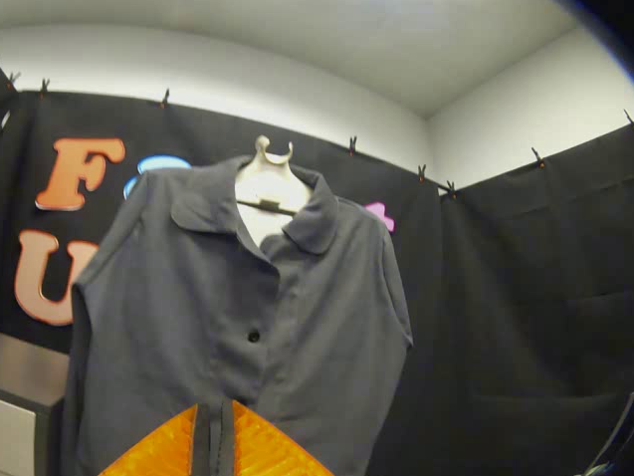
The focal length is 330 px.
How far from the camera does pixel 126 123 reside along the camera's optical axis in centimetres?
108.9

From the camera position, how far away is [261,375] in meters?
0.350

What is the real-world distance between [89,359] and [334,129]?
1.706 metres

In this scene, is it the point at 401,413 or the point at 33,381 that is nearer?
the point at 33,381

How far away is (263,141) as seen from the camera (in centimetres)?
53.2

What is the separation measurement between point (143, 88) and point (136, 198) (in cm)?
129.6

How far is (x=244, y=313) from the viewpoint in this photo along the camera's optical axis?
37.8 cm

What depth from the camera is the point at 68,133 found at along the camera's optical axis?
962 millimetres

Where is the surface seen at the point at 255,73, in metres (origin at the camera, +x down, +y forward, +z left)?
(-1.103, 1.654, 0.273)

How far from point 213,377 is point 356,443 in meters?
0.227

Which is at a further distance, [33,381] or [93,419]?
[33,381]

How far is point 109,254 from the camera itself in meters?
0.342

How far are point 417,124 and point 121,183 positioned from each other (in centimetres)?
197.9

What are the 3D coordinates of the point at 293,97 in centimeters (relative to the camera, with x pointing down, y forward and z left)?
(-90.8, 169.0, 7.7)

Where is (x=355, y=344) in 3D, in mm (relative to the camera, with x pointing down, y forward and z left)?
(160, 421, -59)

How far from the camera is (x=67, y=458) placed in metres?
0.232

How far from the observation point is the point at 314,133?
1.599 m

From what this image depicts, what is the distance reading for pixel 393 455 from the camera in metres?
1.096

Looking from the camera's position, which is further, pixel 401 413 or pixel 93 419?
pixel 401 413

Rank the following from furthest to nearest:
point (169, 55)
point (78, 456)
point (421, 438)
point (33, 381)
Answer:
point (169, 55) > point (421, 438) > point (33, 381) > point (78, 456)

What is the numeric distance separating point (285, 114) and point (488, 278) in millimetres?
1301

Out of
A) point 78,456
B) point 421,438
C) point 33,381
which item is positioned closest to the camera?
point 78,456

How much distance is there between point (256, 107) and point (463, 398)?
177.2cm
